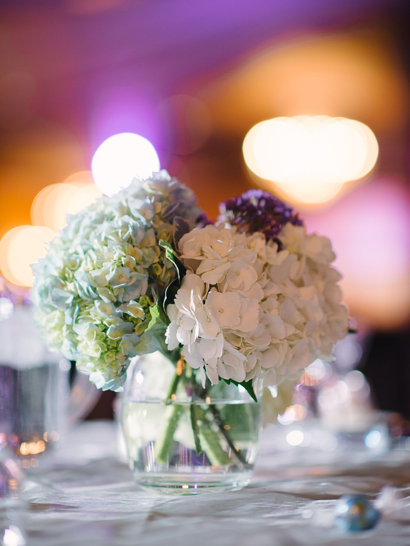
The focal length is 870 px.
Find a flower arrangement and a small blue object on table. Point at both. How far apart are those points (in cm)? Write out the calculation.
Flower arrangement: pixel (192, 297), depth ≈ 57.9 cm
Small blue object on table: pixel (356, 513), depth ≈ 53.5 cm
Gap across the image ≈ 16.7 cm
Depth gap = 57.9 - 53.5 = 4.4 cm
Total distance = sqrt(gap across the image^2 + depth gap^2) = sqrt(16.7^2 + 4.4^2) = 17.3 cm
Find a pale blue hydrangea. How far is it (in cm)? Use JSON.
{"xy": [109, 275], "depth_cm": 60.3}
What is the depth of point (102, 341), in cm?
61.4
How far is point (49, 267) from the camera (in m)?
0.640
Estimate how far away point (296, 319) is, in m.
0.619
